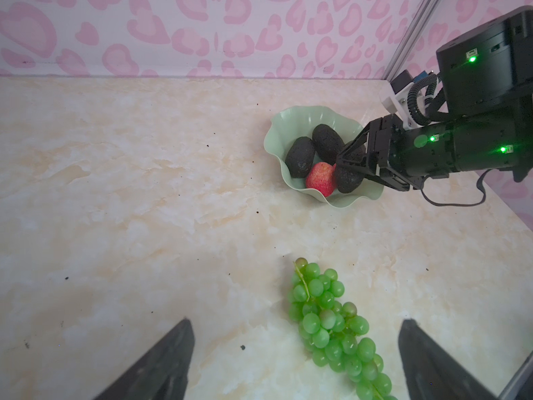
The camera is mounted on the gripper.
claw tip to the green grapes located at (337,330) distance: 185 millimetres
